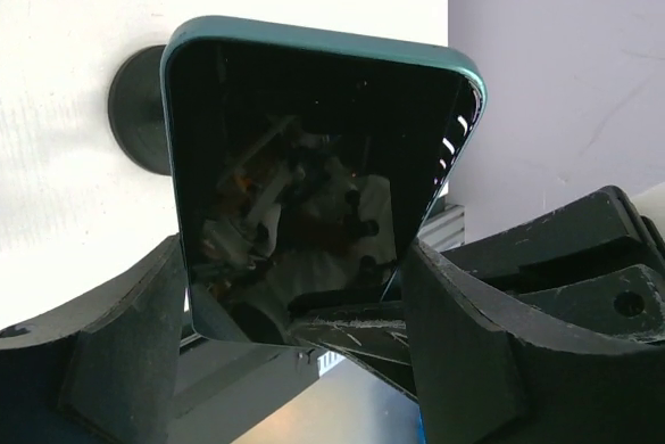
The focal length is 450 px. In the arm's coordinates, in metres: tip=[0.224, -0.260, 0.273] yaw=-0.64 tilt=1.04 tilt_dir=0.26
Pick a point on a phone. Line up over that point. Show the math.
Phone: at (313, 175)
Going straight down, the gripper lands at: (299, 245)
Gap right in the picture ≈ -0.022 m, after correcting for the viewing angle (in raw pixels, the point is right of the landing spot)
Gap up in the picture ≈ 0.027 m
Picture right, in the arm's axes = (cos(yaw), sin(yaw)) = (cos(-0.64), sin(-0.64)) = (0.802, -0.597)
Picture up, in the arm's axes = (-sin(yaw), cos(yaw)) = (0.597, 0.802)
Move = gap right × picture right + gap up × picture up = -0.022 × (0.802, -0.597) + 0.027 × (0.597, 0.802) = (-0.002, 0.035) m
Target = tip + move = (0.224, -0.260) + (-0.002, 0.035) = (0.222, -0.225) m
Distance to move = √((-0.002)² + 0.035²) = 0.035 m
Lined up before the move (within 0.02 m)? 0.035 ≥ 0.02, so no
